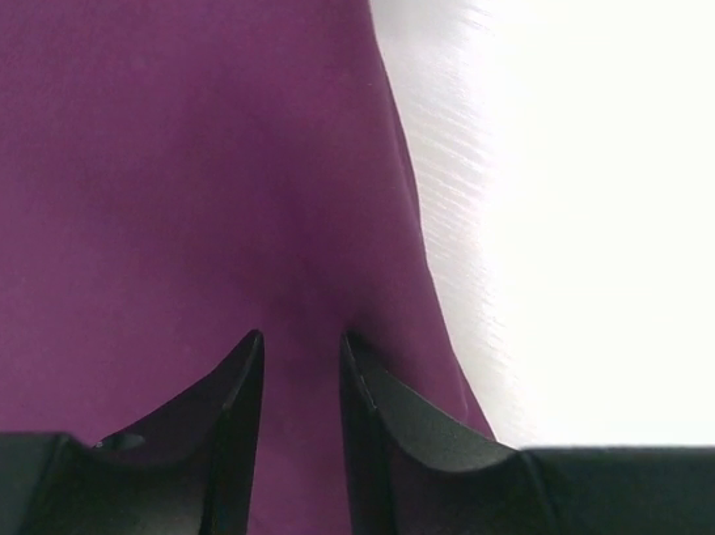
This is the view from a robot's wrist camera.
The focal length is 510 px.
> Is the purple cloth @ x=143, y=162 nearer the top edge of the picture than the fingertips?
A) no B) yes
B
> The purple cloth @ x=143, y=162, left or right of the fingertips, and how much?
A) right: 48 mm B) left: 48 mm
B
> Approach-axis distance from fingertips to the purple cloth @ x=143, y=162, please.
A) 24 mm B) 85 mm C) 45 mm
C
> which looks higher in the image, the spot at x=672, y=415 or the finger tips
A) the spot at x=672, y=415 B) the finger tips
B
